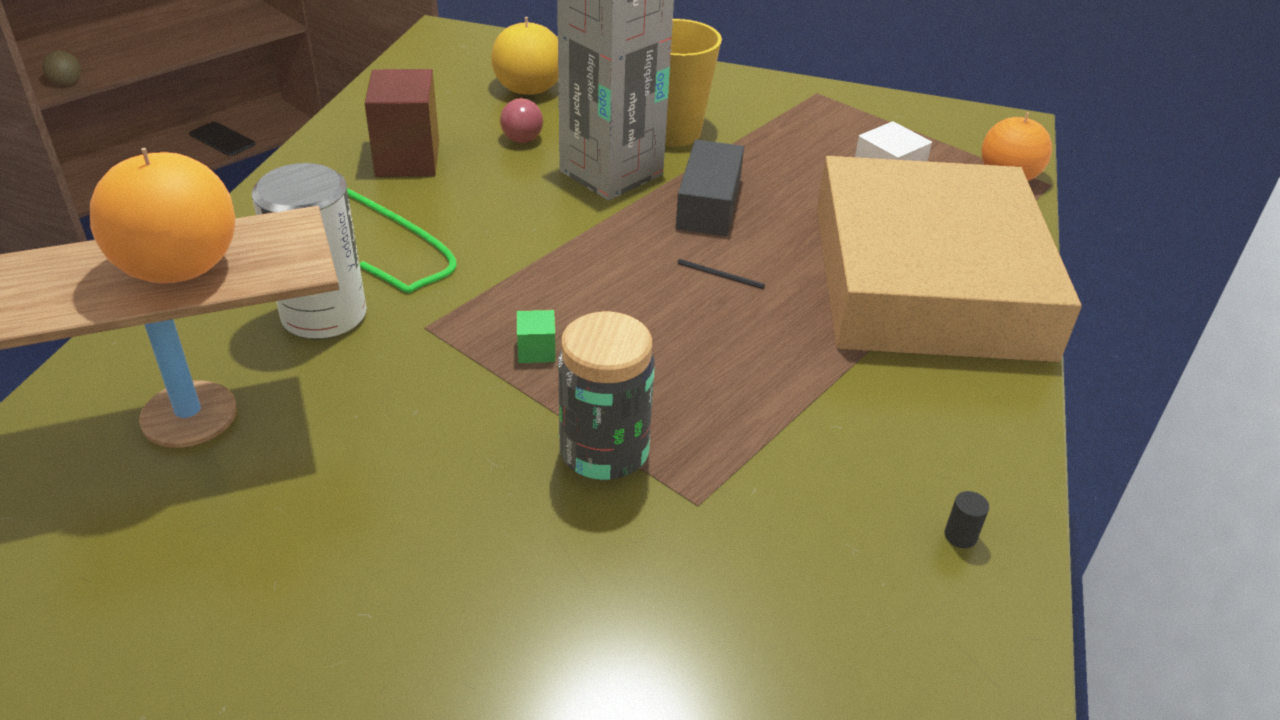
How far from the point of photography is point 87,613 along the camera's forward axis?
0.631 metres

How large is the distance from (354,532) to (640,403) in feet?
0.660

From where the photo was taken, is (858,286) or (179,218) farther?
(858,286)

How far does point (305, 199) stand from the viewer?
755 millimetres

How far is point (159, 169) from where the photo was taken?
2.059ft

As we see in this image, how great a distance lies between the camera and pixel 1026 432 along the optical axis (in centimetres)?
78.0

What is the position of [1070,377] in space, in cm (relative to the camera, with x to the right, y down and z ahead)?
(78.3, 3.2, 194.4)

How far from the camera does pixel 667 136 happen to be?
1.068 metres

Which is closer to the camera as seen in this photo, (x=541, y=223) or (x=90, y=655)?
(x=90, y=655)

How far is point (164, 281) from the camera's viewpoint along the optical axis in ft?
2.125

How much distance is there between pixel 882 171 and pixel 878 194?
0.130 ft

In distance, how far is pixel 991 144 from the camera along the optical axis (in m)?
1.021

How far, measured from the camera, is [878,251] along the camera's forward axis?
0.846 metres

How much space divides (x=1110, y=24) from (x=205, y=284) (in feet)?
10.365

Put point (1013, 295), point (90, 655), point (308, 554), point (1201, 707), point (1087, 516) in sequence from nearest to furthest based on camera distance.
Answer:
point (90, 655), point (308, 554), point (1013, 295), point (1201, 707), point (1087, 516)

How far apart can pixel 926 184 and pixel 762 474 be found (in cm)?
34.1

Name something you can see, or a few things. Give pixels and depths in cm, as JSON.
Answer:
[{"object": "block", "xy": [402, 122], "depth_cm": 97.5}]

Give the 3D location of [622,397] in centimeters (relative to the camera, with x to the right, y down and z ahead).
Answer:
(-1.1, 2.4, 67.2)
